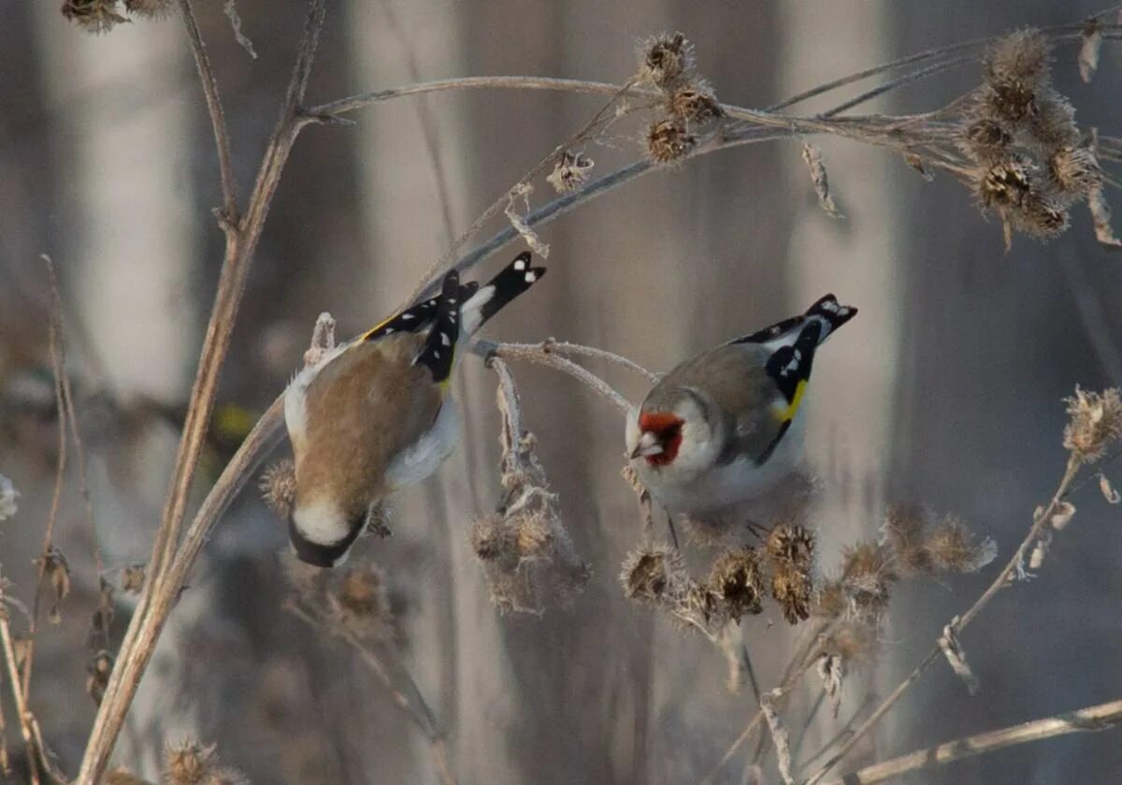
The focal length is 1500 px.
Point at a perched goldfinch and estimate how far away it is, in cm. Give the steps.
Location: (382, 410)
Endpoints: (291, 538), (524, 253)
Apparent size = sqrt((524 - 291)**2 + (538 - 253)**2) = 368 px
Actual size ~ 11.5 cm
Depth = focal length * actual size / apparent size = 1500 * 11.5 / 368 = 46.9 cm
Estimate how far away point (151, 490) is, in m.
0.503
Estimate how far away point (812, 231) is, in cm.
47.1
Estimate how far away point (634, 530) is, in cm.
49.3
